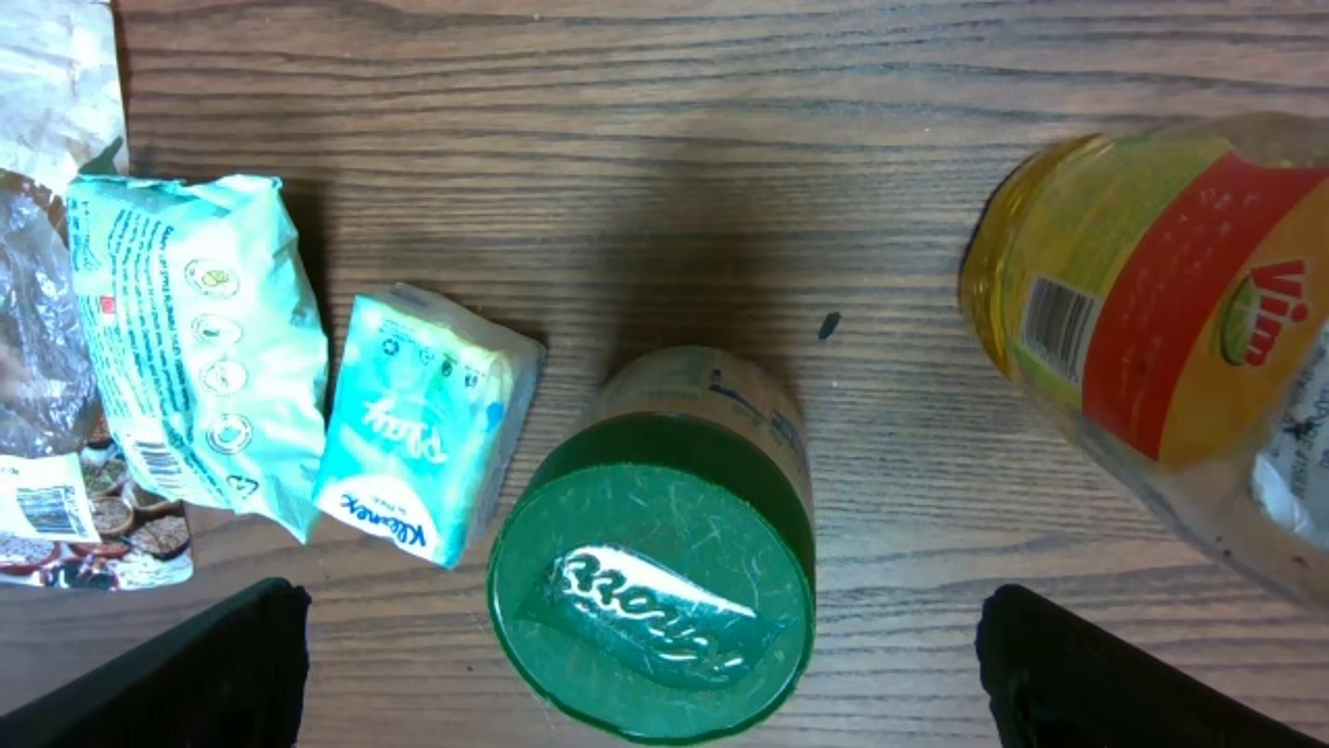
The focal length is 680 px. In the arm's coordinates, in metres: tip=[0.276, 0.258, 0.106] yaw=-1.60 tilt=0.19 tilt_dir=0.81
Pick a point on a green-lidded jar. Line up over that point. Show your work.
Green-lidded jar: pixel (653, 601)
Where the gripper would land: (680, 518)
Error right in the picture ≈ -0.004 m
Error up in the picture ≈ -0.018 m
Picture right, in the arm's axes = (cos(yaw), sin(yaw)) = (cos(-1.60), sin(-1.60)) = (-0.029, -1.000)
Picture up, in the arm's axes = (-sin(yaw), cos(yaw)) = (1.000, -0.029)
Move = error right * picture right + error up * picture up = -0.004 * (-0.029, -1.000) + (-0.018) * (1.000, -0.029) = (-0.018, 0.005) m
Goal = tip + move = (0.276, 0.258) + (-0.018, 0.005) = (0.258, 0.263) m
Length of the move = sqrt((-0.018)^2 + 0.005^2) = 0.019 m
Already lined up (within 0.02 m)? 0.019 < 0.02, so yes
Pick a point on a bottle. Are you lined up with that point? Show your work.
Bottle: pixel (1147, 269)
Where the gripper would land: (680, 518)
Error right in the picture ≈ 0.071 m
Error up in the picture ≈ 0.047 m
Picture right, in the arm's axes = (cos(yaw), sin(yaw)) = (cos(-1.60), sin(-1.60)) = (-0.029, -1.000)
Picture up, in the arm's axes = (-sin(yaw), cos(yaw)) = (1.000, -0.029)
Move = error right * picture right + error up * picture up = 0.071 * (-0.029, -1.000) + 0.047 * (1.000, -0.029) = (0.045, -0.072) m
Goal = tip + move = (0.276, 0.258) + (0.045, -0.072) = (0.321, 0.186) m
Length of the move = sqrt(0.045^2 + (-0.072)^2) = 0.085 m
Lined up (within 0.02 m)? 0.085 >= 0.02, so no
